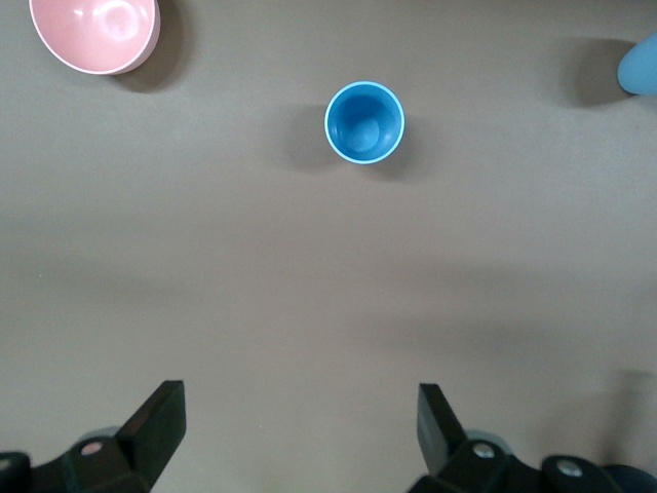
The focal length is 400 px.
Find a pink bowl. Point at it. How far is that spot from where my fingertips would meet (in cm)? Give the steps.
Where the fingertips would meet: at (304, 392), depth: about 16.4 cm
Pink bowl: at (93, 32), depth: about 46.6 cm
Forward = object depth - fingertip depth = 46.6 - 16.4 = 30.2 cm
Right of the fingertips: about -27.0 cm
Down from the fingertips: about -31.6 cm
Total distance = sqrt(forward^2 + right^2 + down^2) = sqrt(30.2^2 + (-27.0)^2 + (-31.6)^2) = 51.4 cm
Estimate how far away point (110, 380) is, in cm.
57.0
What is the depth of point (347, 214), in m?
0.514
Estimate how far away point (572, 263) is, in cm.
51.9
